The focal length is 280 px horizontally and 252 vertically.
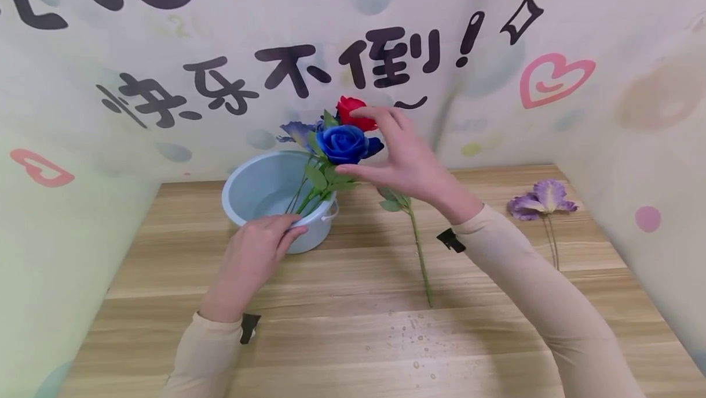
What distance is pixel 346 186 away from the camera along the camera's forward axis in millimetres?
442

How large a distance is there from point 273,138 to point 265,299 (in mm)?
345

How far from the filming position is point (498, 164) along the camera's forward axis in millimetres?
682

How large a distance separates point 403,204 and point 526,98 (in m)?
0.33

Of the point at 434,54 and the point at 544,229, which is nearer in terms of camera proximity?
the point at 434,54

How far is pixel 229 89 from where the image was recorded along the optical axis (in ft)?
1.52

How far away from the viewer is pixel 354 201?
26.06 inches

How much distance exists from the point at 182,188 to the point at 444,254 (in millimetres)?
634

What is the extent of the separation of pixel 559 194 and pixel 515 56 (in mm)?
340

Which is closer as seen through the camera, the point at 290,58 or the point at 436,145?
the point at 290,58

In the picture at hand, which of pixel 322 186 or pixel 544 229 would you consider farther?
pixel 544 229

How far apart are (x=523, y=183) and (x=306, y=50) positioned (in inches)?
22.61

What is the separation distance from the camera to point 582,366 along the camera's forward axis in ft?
0.95

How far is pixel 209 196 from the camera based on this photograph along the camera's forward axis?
666 millimetres

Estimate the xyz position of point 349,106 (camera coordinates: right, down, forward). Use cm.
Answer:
(-0.6, -16.0, 43.1)

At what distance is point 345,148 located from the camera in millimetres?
372

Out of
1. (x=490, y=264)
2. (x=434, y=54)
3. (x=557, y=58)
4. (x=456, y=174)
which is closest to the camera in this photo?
(x=490, y=264)

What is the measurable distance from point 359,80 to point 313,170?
0.19m

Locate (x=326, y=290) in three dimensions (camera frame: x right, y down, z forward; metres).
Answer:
(-0.049, 0.188, 0.519)

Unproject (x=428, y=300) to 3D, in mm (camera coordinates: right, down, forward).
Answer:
(139, 205, 507)

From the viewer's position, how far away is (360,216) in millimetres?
627

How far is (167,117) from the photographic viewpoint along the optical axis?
49.0 centimetres

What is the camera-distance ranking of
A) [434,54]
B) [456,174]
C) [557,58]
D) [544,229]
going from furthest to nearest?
[456,174] → [544,229] → [557,58] → [434,54]
